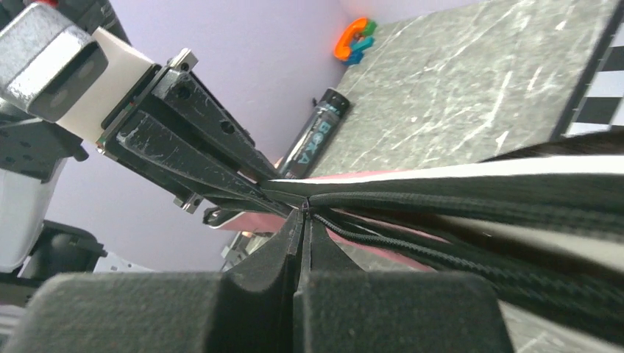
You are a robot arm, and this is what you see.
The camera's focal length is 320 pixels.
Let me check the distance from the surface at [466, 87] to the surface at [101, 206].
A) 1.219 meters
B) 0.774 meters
B) 0.774 meters
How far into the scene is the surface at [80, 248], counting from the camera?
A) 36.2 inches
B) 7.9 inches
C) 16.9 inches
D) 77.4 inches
C) 16.9 inches
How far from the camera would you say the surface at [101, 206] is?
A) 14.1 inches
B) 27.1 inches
B) 27.1 inches
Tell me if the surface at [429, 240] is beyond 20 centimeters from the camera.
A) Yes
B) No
B) No
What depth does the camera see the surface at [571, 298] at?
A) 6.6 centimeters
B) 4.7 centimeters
A) 6.6 centimeters
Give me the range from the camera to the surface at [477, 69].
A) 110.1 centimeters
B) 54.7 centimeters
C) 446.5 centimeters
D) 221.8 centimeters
B) 54.7 centimeters
